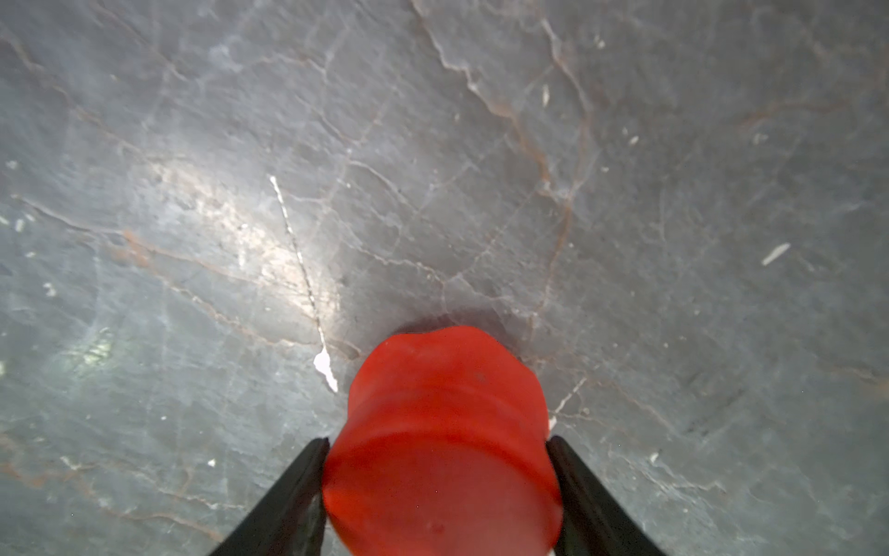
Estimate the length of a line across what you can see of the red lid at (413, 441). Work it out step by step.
Physical size ≈ 5.1 cm
Opposite edges: (335, 441), (544, 441)
Size in the image = 544 - 335 = 209 px
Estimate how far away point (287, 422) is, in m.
0.11
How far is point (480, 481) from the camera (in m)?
0.07
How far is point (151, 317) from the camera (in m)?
0.10
